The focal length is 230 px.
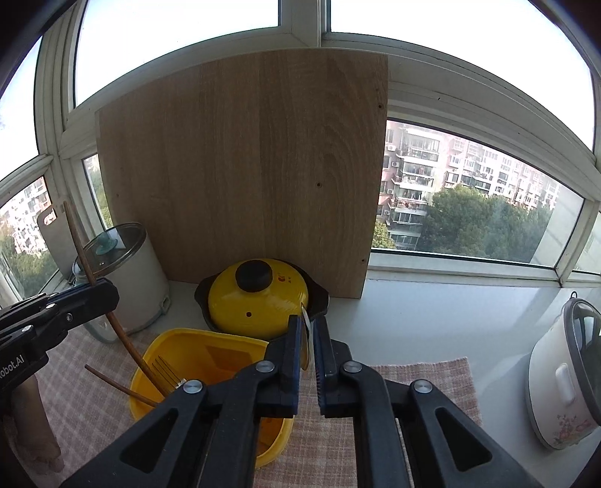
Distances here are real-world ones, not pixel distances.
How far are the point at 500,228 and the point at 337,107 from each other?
49.4 centimetres

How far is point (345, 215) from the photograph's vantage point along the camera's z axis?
0.340m

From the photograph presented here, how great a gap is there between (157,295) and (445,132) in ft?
2.019

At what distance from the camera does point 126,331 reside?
31.9 cm

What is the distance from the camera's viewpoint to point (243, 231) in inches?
14.74

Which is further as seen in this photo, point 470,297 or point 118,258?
point 470,297

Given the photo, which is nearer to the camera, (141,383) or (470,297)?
(141,383)

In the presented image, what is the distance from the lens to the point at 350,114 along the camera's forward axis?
10.15 inches

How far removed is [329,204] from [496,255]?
1.648ft

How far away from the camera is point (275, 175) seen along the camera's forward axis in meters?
0.318

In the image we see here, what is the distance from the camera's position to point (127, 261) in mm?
288

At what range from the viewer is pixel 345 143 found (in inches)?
11.10

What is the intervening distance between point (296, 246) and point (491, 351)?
1.381 ft

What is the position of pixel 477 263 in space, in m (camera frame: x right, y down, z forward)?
(0.450, 0.006, 0.470)

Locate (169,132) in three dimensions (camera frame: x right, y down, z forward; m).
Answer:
(-0.217, -0.210, 0.287)

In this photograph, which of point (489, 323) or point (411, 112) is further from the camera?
point (489, 323)

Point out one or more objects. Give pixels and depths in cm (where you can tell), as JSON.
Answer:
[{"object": "yellow-lidded black pot", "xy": [259, 300], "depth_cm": 29.0}, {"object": "white flowered cooker", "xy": [564, 375]}, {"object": "tall wooden board", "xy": [244, 169], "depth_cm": 31.6}, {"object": "fork", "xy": [167, 372], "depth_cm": 19.2}, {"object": "container", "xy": [210, 357], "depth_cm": 22.6}, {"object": "spoon", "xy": [307, 327]}]

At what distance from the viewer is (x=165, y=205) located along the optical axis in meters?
0.361
